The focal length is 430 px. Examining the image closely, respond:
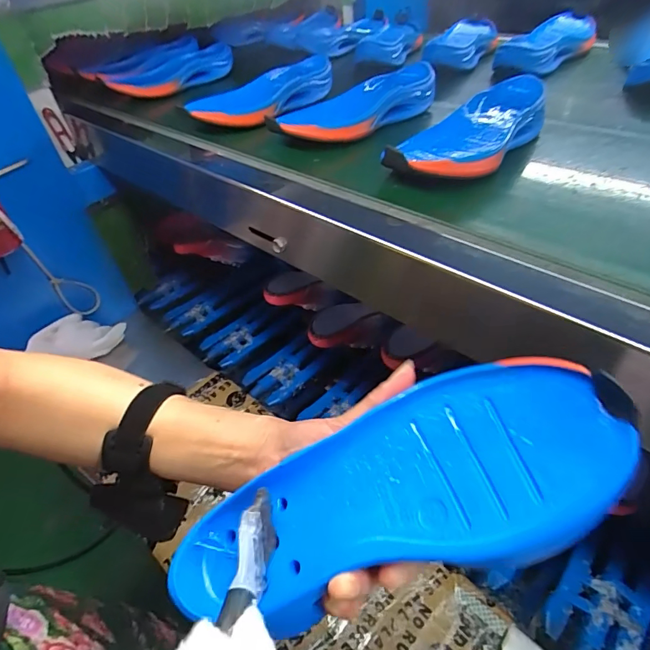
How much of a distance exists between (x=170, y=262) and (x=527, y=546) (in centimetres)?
94.2

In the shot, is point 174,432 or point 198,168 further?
point 198,168

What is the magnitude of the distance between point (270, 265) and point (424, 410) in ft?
2.720

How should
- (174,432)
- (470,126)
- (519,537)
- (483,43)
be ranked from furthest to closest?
1. (483,43)
2. (470,126)
3. (174,432)
4. (519,537)

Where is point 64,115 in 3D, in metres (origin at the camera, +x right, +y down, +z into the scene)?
(-0.428, -0.345, 0.701)

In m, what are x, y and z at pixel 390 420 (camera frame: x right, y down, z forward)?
(0.038, 0.055, 0.247)

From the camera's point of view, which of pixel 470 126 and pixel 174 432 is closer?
pixel 174 432

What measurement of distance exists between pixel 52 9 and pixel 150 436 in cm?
70.0

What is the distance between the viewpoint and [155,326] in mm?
882

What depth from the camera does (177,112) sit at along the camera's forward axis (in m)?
0.571

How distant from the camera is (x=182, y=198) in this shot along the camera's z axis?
57.1 cm

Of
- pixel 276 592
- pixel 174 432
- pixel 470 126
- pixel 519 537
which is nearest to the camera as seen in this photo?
pixel 519 537

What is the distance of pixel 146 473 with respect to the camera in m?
0.313

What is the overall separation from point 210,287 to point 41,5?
1.892 ft

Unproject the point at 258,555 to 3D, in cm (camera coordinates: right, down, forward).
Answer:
(-3.5, 12.2, 22.5)

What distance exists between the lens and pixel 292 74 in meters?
0.603

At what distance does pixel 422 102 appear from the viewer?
552mm

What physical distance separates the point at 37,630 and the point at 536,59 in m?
0.844

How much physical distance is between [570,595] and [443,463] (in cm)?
44.6

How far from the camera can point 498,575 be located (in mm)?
526

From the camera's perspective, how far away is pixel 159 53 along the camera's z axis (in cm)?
77.4

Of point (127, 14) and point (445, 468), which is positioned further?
point (127, 14)

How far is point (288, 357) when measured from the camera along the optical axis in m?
0.817
